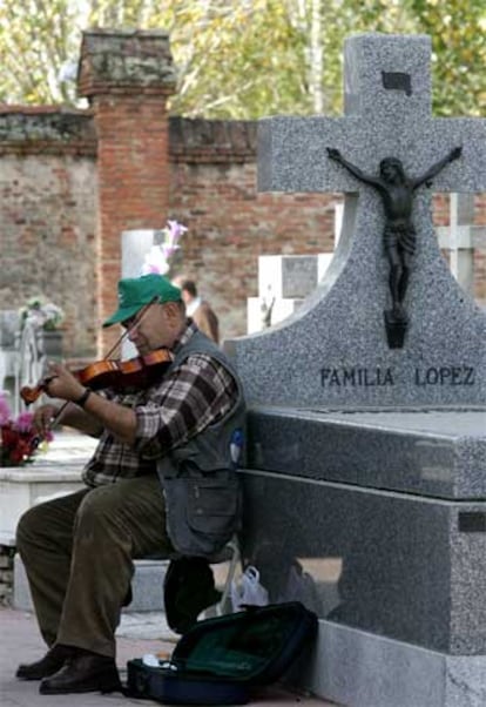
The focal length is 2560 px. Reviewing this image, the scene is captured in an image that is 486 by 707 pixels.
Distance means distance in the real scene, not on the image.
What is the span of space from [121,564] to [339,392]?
149cm

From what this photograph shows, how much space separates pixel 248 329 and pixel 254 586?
14.3 metres

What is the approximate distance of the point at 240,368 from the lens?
392 inches

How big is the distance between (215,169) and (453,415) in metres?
16.9

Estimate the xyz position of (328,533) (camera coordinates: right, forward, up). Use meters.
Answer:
(0.30, 9.09, -0.64)

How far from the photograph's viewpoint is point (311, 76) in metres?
39.5

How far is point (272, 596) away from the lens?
9.54m

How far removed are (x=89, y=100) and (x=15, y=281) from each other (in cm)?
207

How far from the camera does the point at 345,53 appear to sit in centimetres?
1058

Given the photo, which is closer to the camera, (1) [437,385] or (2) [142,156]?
(1) [437,385]

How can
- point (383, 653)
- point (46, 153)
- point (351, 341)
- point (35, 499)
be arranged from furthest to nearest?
point (46, 153) → point (35, 499) → point (351, 341) → point (383, 653)

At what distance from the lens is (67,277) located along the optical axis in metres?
26.0

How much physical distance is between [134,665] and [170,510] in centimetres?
61

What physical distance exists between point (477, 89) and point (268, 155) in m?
24.1

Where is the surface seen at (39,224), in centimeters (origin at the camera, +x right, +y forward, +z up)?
(-205, 2581, 130)

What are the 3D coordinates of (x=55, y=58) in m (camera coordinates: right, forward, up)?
(-2.65, 36.22, 4.18)

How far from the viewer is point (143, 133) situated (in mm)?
26016

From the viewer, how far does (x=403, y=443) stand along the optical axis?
863cm

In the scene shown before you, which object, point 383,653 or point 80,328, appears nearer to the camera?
point 383,653

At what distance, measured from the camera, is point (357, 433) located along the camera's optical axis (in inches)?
351

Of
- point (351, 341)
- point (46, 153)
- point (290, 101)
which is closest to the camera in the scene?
point (351, 341)

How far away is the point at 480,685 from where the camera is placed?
8328 mm

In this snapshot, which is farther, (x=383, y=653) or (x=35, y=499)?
(x=35, y=499)
